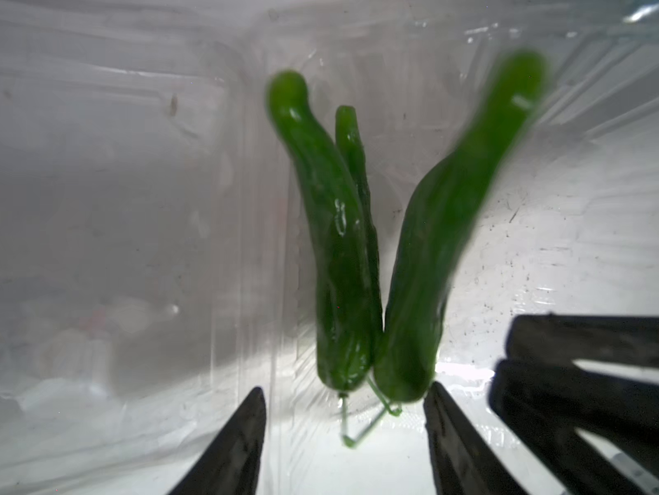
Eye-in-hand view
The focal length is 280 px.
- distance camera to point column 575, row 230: 18.3 centimeters
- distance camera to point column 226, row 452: 6.9 centimeters
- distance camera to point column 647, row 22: 18.3 centimeters
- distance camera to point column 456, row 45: 14.5 centimeters
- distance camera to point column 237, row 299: 12.8 centimeters
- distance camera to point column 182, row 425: 12.7 centimeters
